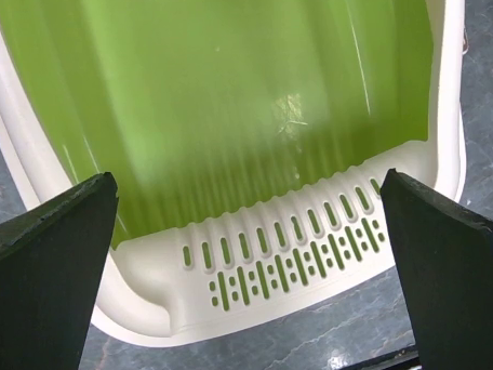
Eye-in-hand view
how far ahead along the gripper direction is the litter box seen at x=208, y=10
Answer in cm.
21.5 cm
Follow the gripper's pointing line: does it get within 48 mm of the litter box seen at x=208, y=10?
No
